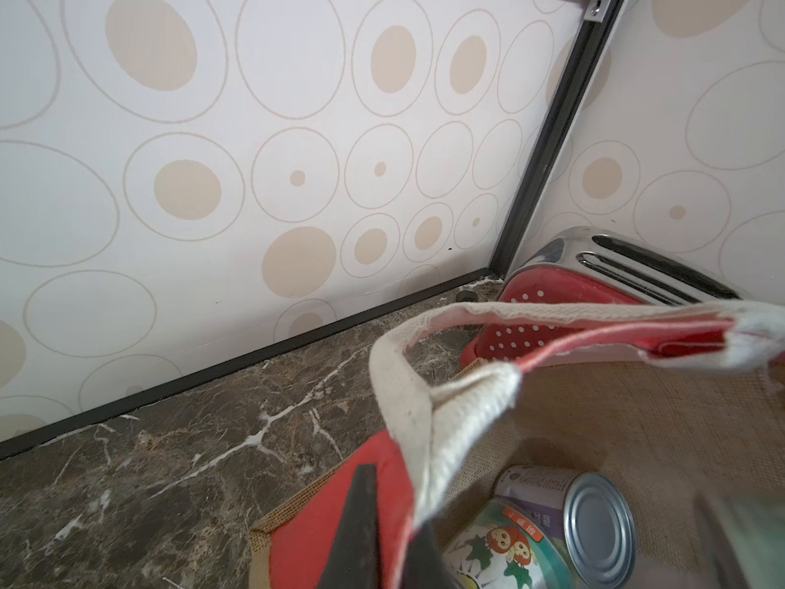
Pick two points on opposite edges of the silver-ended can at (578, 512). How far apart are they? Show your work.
True size ≈ 6.7 cm
Opposite edges: (551, 540), (610, 481)
Size in the image = sqrt((610 - 551)^2 + (540 - 481)^2) = 83 px
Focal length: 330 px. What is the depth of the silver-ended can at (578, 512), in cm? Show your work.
Distance from the camera = focal length * true size / size in the image = 330 * 6.7 / 83 = 26.6 cm
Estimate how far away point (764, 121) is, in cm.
37.1
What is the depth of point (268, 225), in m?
0.39
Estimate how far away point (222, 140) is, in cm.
31.5
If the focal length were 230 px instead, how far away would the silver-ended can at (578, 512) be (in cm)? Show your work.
Distance from the camera = focal length * true size / size in the image = 230 * 6.7 / 83 = 18.6 cm
